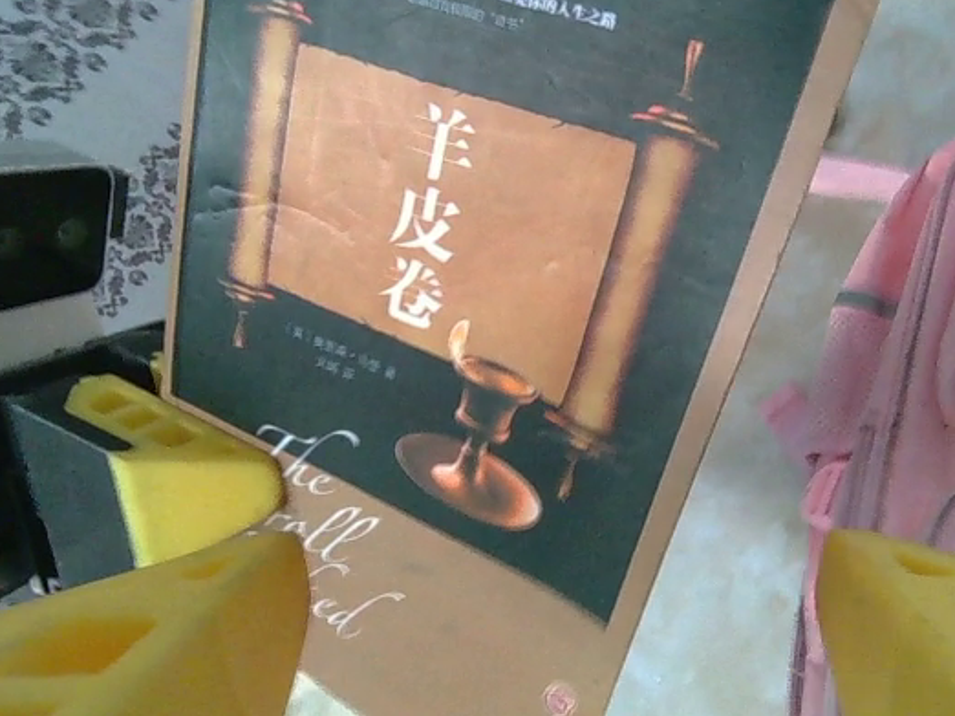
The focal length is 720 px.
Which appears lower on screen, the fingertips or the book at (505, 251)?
the fingertips
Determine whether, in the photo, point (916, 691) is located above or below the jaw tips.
below
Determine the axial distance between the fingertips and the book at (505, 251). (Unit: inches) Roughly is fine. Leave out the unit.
3
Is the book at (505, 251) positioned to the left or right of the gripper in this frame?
left
